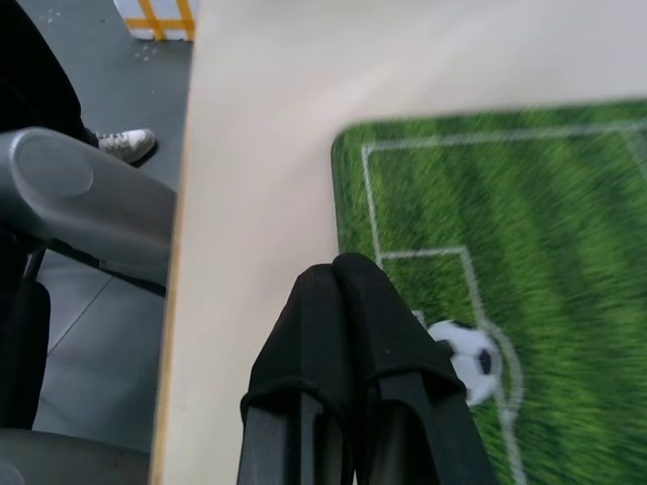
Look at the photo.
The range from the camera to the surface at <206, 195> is 0.15 m.
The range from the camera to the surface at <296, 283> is 0.09 m.
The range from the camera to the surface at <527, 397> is 0.11 m.
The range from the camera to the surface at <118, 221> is 0.38 m.
